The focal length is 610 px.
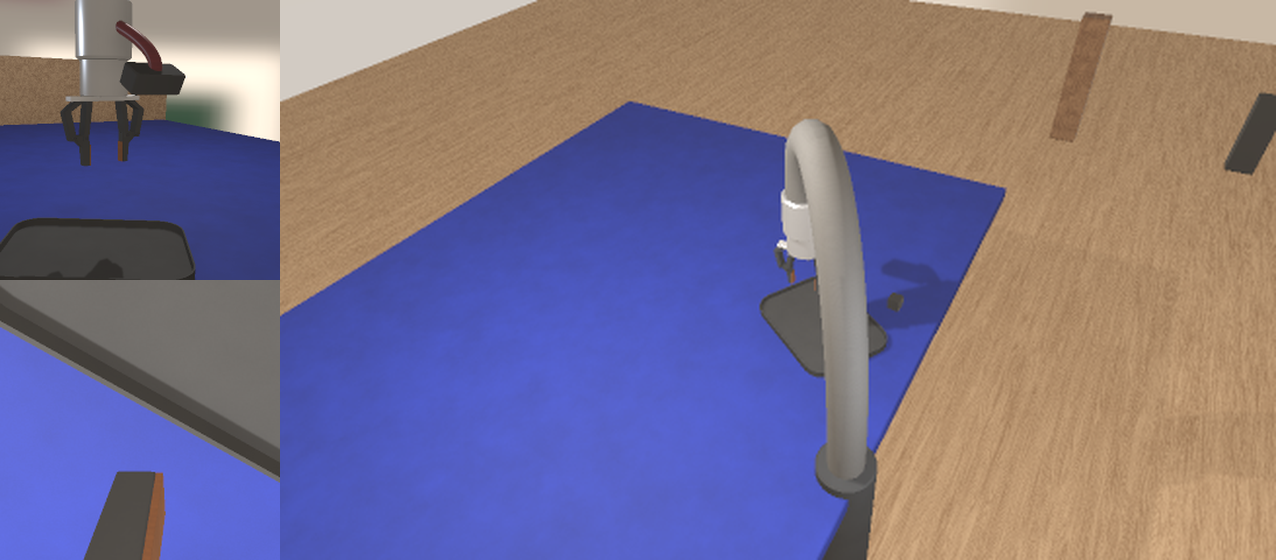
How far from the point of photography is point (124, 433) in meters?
0.238

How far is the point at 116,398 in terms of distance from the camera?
23.0cm

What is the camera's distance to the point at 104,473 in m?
0.250

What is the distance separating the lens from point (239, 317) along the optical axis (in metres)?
0.202

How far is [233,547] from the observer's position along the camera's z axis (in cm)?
26.2
